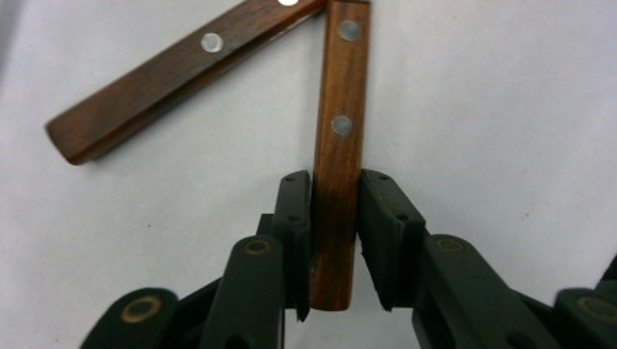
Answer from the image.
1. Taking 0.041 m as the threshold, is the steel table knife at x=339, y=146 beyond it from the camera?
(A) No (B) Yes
B
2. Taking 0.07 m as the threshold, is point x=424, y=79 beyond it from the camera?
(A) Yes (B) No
A
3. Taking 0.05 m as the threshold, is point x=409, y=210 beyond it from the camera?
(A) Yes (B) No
A
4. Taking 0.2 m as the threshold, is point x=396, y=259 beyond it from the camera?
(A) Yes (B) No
B
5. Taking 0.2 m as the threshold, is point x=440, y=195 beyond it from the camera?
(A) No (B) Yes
A
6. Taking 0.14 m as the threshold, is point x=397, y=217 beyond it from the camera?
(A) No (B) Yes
A
